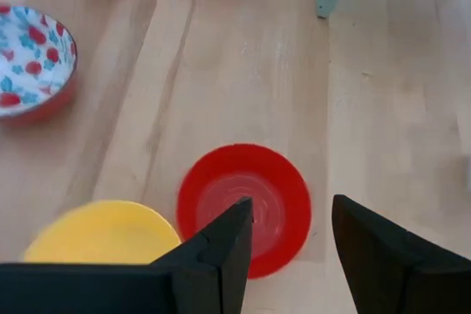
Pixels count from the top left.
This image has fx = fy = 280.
Operator: Would pulling the plain yellow bowl seen at 113,231 to the left bring it closer to the centre of the photo?
Robot: No
Operator: After mirroring the image left-to-right, is the plain yellow bowl seen at 113,231 on the left or right side?
Robot: Right
